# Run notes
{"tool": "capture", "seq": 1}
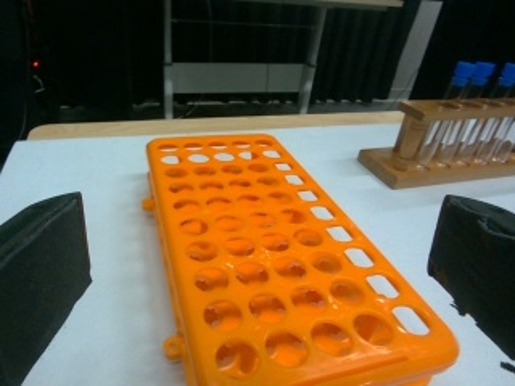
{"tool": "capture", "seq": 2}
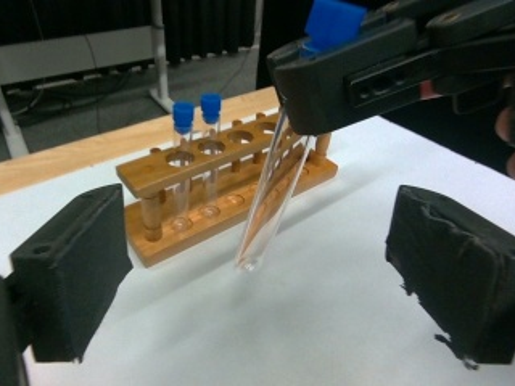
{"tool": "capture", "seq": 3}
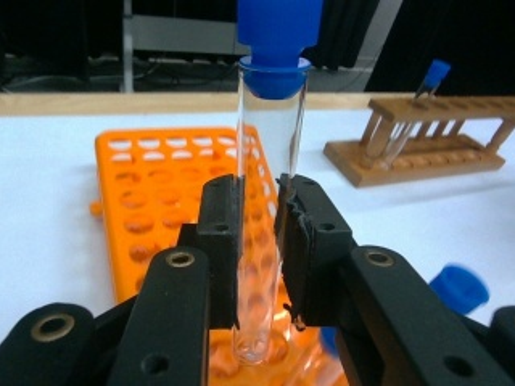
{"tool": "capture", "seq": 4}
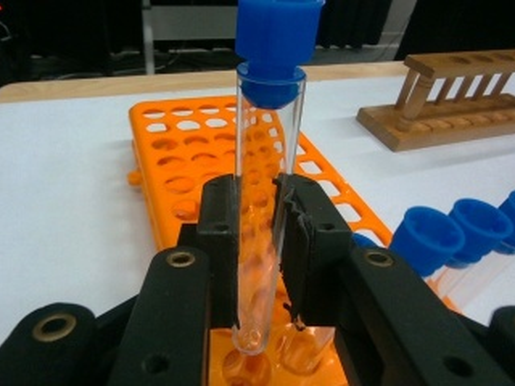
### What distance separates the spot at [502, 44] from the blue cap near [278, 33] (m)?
1.49 meters.

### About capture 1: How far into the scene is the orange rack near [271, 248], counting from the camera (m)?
0.22 meters.

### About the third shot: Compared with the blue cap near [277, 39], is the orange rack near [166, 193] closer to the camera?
No.

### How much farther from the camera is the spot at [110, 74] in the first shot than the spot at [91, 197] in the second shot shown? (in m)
1.50 meters.

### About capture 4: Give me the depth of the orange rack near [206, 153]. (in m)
0.24 meters.

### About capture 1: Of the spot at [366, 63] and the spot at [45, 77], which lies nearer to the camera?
The spot at [45, 77].

